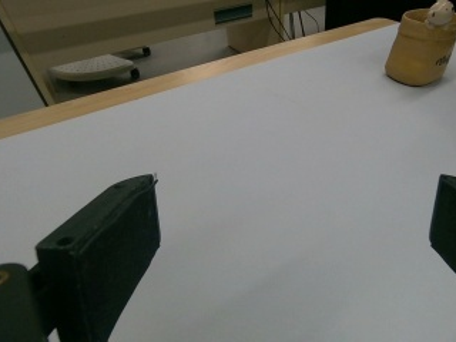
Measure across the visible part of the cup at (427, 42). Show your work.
Actual span ≈ 6.9 cm
Endpoints: (398, 32), (450, 51)
Apparent span = √((450 − 398)² + (51 − 32)²) = 55 px
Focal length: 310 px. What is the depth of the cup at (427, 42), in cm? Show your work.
Distance from the camera = focal length × actual span / apparent span = 310 × 6.9 / 55 = 38.9 cm
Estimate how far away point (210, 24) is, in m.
1.468
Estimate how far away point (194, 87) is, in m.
0.417
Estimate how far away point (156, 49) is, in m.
2.102
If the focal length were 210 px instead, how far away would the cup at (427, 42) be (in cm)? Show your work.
Distance from the camera = focal length × actual span / apparent span = 210 × 6.9 / 55 = 26.3 cm
